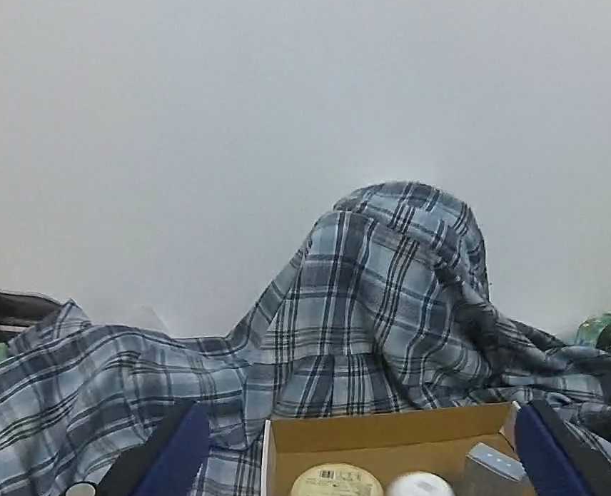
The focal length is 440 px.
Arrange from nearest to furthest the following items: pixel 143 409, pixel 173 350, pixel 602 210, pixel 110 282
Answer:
pixel 143 409 → pixel 173 350 → pixel 110 282 → pixel 602 210

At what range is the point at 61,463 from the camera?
0.289 m

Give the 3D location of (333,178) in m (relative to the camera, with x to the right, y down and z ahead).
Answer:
(0.032, -0.081, 0.509)

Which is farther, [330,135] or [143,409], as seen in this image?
[330,135]

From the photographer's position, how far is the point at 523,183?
0.532 m

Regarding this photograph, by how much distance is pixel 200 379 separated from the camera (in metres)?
0.392

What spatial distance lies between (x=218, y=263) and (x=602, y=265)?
1.878ft

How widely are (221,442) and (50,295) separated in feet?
1.055

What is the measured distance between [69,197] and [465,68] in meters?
0.504

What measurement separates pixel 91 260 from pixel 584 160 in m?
0.679

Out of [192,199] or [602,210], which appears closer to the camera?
[192,199]

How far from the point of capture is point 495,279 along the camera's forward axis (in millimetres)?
565

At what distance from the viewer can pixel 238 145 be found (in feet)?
1.601

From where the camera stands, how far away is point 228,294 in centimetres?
53.2

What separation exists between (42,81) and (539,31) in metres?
0.631

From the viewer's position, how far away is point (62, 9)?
16.38 inches

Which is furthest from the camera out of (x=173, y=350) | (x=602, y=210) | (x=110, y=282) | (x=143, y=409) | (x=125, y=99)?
(x=602, y=210)

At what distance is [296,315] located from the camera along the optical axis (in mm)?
362

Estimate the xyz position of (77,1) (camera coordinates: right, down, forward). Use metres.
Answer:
(-0.283, -0.298, 0.416)

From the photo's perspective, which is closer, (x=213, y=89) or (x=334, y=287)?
(x=334, y=287)

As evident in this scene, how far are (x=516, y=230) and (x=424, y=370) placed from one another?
0.871 feet

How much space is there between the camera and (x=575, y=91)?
501 millimetres

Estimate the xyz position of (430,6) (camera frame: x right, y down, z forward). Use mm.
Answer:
(141, -296, 459)
